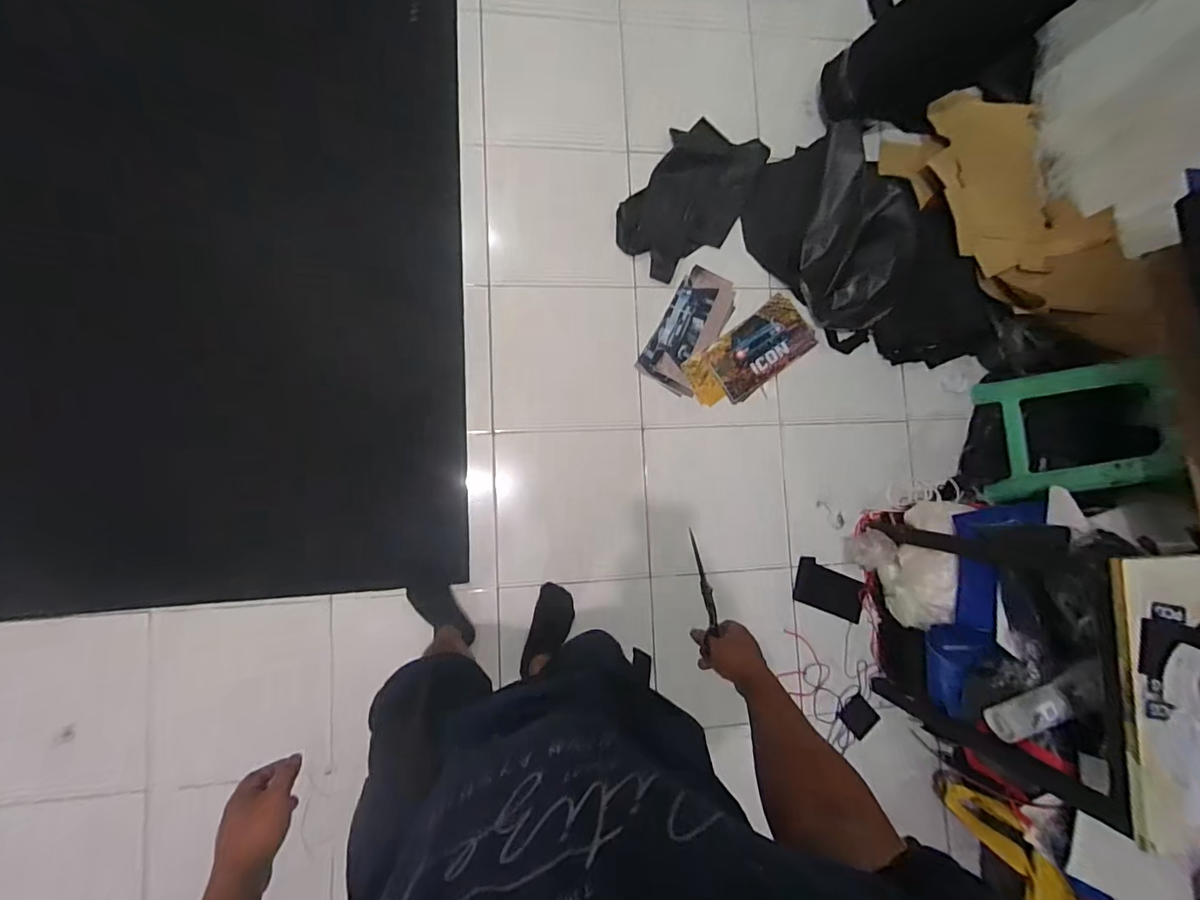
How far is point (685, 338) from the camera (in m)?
1.448
